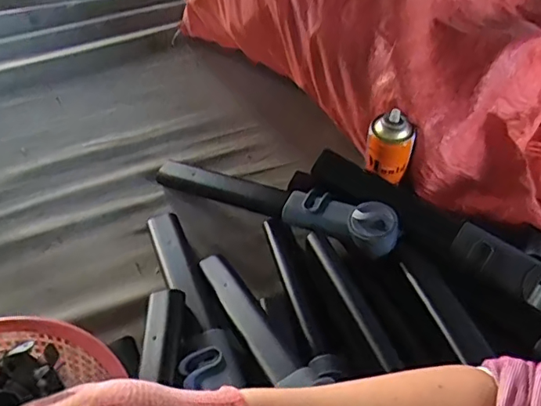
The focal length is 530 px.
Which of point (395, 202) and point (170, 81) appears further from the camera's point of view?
point (170, 81)

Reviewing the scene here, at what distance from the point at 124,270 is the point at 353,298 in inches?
13.27

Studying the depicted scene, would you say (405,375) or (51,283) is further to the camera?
(51,283)

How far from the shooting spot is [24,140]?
960 mm

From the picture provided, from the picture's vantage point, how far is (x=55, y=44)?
3.843 feet

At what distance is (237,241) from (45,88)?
54.3 cm

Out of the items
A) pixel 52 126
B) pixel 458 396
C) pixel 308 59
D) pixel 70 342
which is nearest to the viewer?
pixel 458 396

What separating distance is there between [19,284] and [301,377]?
0.432 meters

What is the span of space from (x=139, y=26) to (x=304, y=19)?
500 millimetres

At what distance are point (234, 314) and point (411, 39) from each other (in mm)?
472

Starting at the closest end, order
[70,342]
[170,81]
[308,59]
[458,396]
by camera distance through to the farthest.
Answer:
[458,396]
[70,342]
[308,59]
[170,81]

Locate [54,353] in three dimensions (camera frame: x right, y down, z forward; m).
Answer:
(-0.253, 0.176, 0.624)

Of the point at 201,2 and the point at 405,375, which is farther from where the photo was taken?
the point at 201,2

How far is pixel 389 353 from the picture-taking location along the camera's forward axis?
626 millimetres

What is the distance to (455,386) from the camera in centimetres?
31.8

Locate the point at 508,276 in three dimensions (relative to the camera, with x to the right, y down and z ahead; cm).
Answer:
(31.0, 9.5, 67.8)

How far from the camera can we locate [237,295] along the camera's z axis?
696mm

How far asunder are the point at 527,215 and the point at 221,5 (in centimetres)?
64.0

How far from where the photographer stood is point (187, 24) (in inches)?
44.69

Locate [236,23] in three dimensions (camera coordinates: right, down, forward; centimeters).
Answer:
(-6.2, -32.8, 96.9)

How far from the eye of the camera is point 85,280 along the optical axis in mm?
767

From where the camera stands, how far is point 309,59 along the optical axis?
33.29 inches

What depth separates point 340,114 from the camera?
86.3 cm
